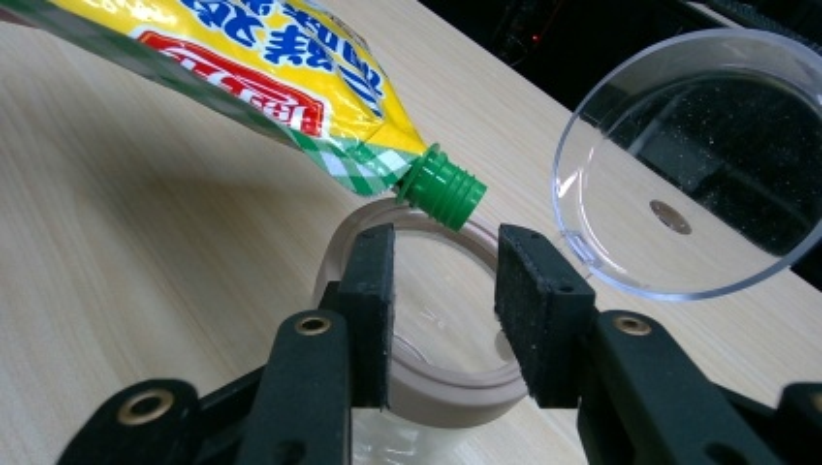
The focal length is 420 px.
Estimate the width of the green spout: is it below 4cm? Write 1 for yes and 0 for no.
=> 1
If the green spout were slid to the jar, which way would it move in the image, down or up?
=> down
